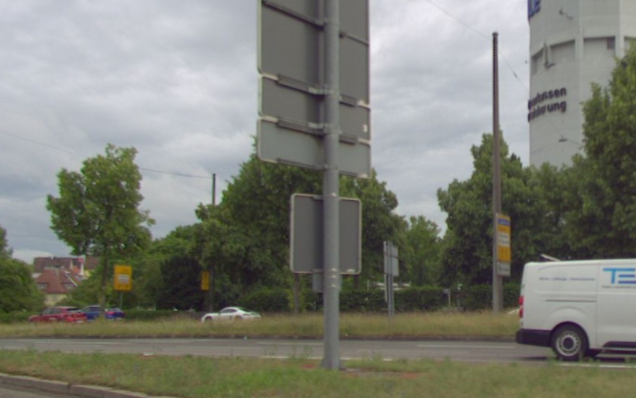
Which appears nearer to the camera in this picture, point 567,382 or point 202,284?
point 567,382

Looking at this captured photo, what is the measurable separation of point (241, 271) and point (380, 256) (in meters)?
11.4

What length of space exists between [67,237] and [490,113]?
20.1 metres

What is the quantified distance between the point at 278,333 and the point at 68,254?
12696 millimetres

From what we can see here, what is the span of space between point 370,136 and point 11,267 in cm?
7105

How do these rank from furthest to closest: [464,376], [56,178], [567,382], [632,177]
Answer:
[56,178] → [632,177] → [464,376] → [567,382]

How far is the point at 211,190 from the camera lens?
63257mm

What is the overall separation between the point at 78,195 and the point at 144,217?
120 inches

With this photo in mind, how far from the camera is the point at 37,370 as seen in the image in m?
12.9

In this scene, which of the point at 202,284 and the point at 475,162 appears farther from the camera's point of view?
the point at 202,284

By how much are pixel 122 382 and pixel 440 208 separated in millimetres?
44434

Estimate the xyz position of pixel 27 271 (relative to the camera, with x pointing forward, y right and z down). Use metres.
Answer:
(77.36, -26.39, 6.73)

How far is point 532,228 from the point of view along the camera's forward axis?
50978mm

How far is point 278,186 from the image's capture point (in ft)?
104

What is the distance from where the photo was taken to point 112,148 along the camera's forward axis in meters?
38.6

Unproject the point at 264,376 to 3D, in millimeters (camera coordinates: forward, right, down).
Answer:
(9558, -631, 2108)

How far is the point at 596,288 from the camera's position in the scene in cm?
1333

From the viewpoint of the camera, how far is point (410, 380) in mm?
8650

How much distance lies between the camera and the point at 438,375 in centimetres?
872

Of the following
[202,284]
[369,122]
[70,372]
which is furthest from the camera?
[202,284]

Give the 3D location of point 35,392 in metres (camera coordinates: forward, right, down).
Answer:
(11.47, -3.87, 2.64)

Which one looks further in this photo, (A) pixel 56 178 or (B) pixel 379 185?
(B) pixel 379 185

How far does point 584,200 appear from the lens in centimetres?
2521
